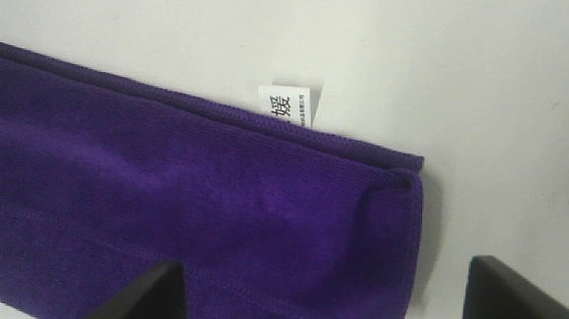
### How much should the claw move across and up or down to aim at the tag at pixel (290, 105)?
left 1.2 cm, up 1.4 cm

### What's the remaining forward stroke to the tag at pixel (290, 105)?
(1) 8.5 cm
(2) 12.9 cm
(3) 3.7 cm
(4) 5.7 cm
2

